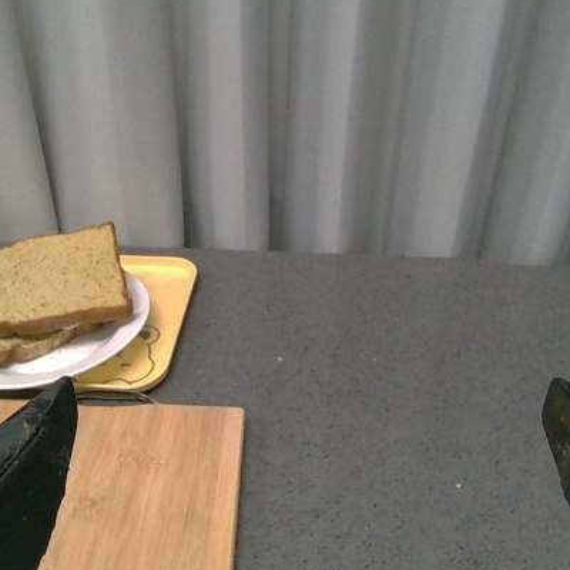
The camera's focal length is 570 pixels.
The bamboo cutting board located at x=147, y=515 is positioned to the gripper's left.
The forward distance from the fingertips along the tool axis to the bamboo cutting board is 16.8 cm.
